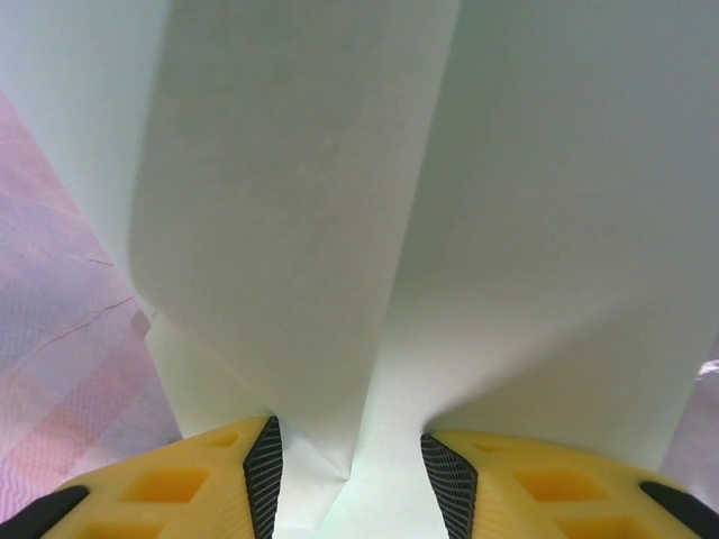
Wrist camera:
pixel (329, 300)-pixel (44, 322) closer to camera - pixel (329, 300)
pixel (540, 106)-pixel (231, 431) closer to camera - pixel (540, 106)
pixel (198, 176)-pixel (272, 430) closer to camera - pixel (198, 176)
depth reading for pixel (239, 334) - 8.0 cm
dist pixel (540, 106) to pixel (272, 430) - 7.2 cm
